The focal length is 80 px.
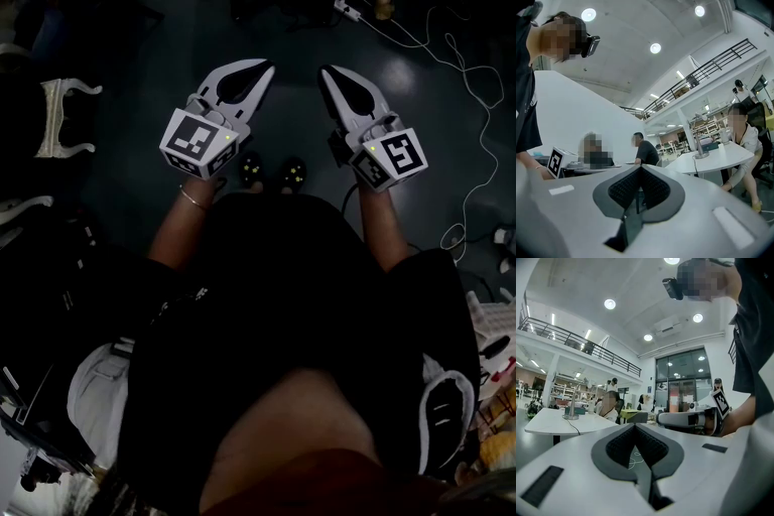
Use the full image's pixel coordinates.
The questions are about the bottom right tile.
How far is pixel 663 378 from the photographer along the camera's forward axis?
495.2 cm

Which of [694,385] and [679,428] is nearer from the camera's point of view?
[679,428]

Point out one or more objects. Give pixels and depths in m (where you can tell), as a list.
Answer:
- thin-stemmed desk lamp (572, 404): 0.506 m
- white table (548, 424)

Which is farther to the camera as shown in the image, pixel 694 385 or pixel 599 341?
pixel 599 341

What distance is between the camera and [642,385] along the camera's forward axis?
17.952ft

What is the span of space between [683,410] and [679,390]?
1174mm

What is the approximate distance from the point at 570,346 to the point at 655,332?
4713mm

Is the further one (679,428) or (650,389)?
(650,389)

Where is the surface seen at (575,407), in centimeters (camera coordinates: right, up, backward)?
(-79.9, -24.4, -64.6)

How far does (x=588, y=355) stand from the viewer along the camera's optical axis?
2.567m

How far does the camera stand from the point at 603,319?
2928 millimetres

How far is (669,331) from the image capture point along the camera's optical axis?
3.723 m

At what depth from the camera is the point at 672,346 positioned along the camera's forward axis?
442.9 centimetres

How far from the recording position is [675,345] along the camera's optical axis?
4.308 metres

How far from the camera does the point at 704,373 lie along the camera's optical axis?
12.058ft

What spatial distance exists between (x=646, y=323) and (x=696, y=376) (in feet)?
13.453

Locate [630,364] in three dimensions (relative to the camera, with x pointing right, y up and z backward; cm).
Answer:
(-97.1, 156.1, -504.9)

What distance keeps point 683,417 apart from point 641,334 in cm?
545.1
